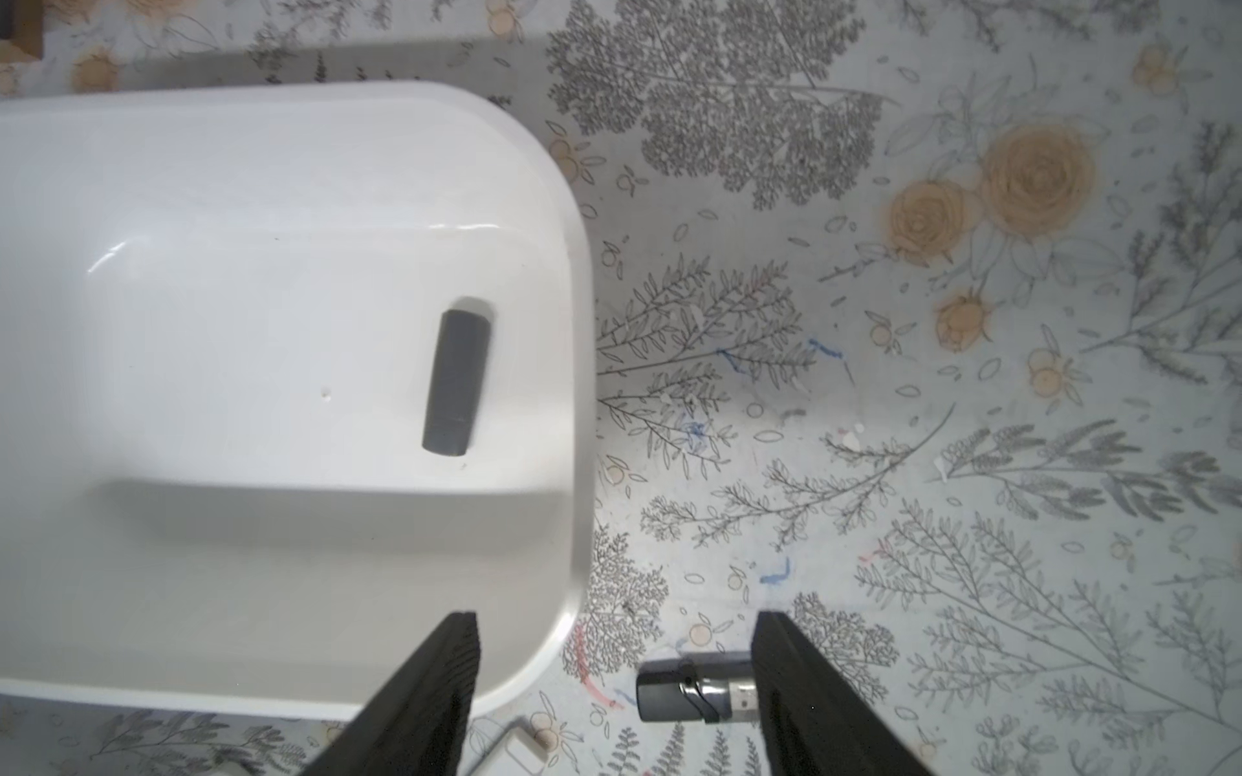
How long do you think the dark grey usb flash drive is (cm)? -> About 5.5 cm, I think.
Can you estimate how wide the dark grey usb flash drive actually is (cm)? -> About 2.1 cm across.
distance from the dark grey usb flash drive at (455, 382) to the white storage box at (269, 222) (cm)? -> 10.4 cm or so.
